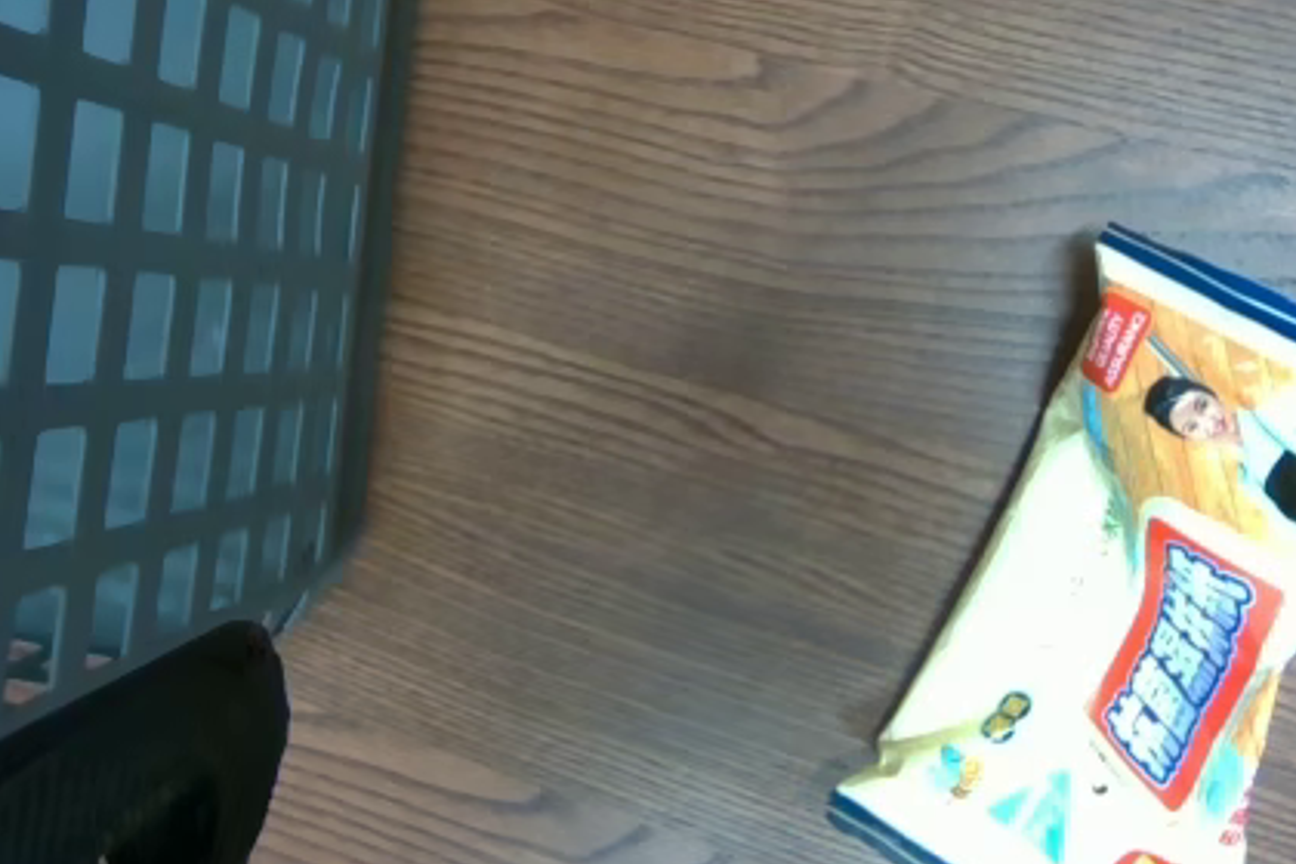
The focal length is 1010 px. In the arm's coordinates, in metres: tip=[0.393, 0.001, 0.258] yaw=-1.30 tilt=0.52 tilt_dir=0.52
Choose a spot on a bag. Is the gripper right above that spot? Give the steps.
Bag: at (1263, 476)
Going straight down, the gripper lands at: (885, 454)
Error right in the image: about 0.109 m
Error up in the image: about 0.002 m
Image right, in the arm's axes = (cos(yaw), sin(yaw)) = (cos(-1.30), sin(-1.30)) = (0.267, -0.964)
Image up, in the arm's axes = (-sin(yaw), cos(yaw)) = (0.964, 0.267)
Move = error right * image right + error up * image up = 0.109 * (0.267, -0.964) + 0.002 * (0.964, 0.267) = (0.031, -0.105) m
Goal = tip + move = (0.393, 0.001) + (0.031, -0.105) = (0.424, -0.104) m
Distance to move = sqrt(0.031^2 + (-0.105)^2) = 0.109 m
Lined up (within 0.02 m)? 0.109 >= 0.02, so no
